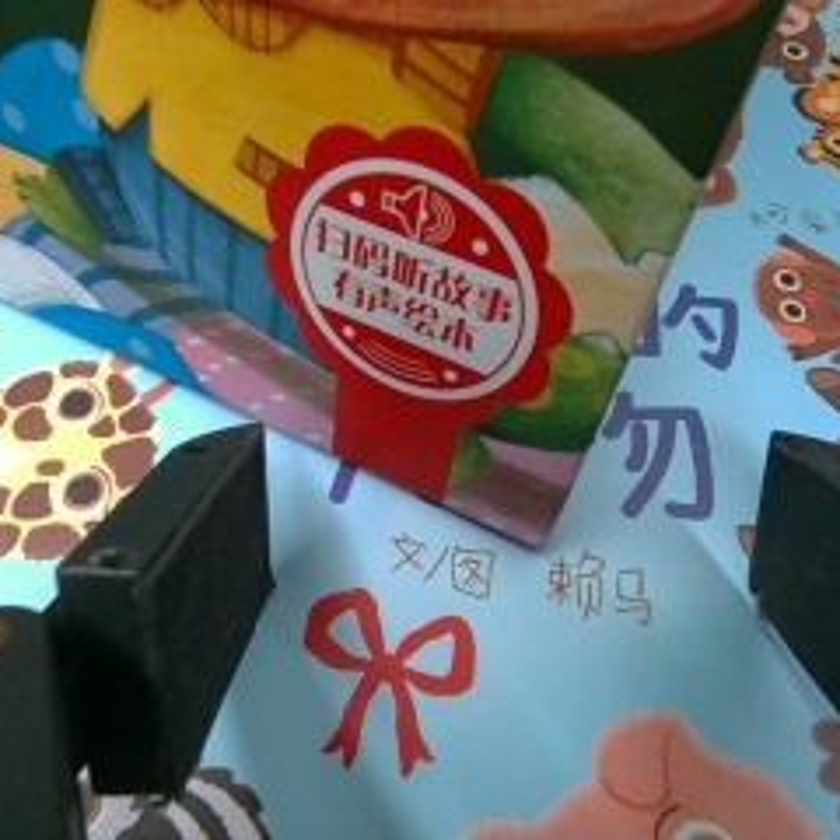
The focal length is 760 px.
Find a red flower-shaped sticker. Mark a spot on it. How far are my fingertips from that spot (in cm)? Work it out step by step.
Where the fingertips would meet: at (496, 464), depth ≈ 11.2 cm
Red flower-shaped sticker: at (418, 288), depth ≈ 7.5 cm
Forward = object depth - fingertip depth = 7.5 - 11.2 = -3.7 cm
Right of the fingertips ≈ -1.1 cm
Down from the fingertips ≈ -1.9 cm
Total distance = √(forward² + right² + down²) = √((-3.7)² + (-1.1)² + (-1.9)²) = 4.3 cm
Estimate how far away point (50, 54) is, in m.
0.09
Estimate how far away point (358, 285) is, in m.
0.08
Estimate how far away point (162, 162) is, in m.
0.09
